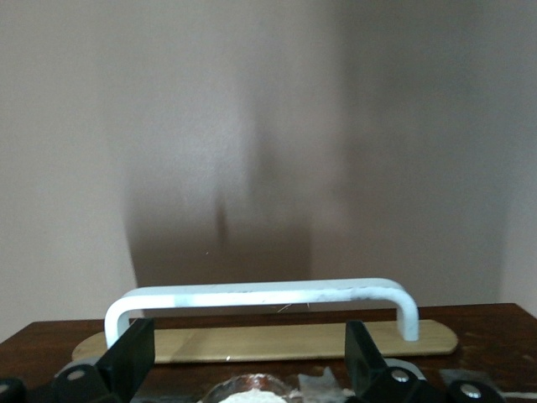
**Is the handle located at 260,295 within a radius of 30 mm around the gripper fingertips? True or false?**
true

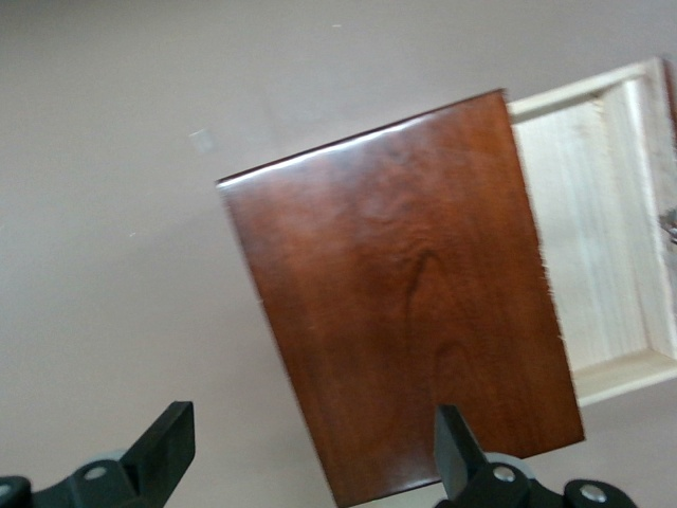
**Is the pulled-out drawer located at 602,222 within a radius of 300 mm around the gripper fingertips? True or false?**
false

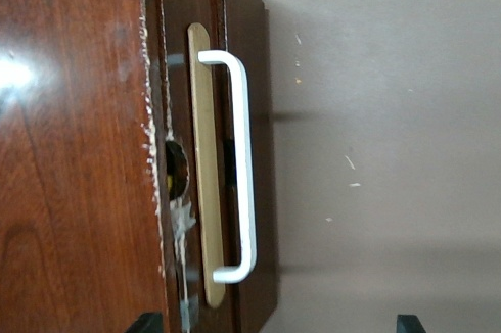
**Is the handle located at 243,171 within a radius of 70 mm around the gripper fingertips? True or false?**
false

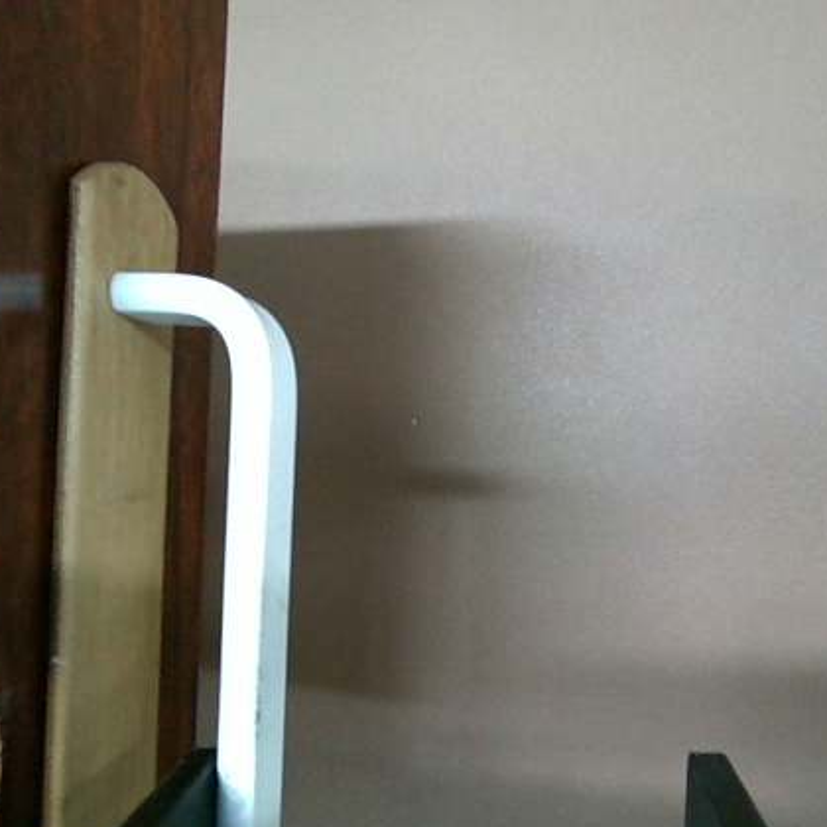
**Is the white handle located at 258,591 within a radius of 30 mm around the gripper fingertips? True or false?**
false

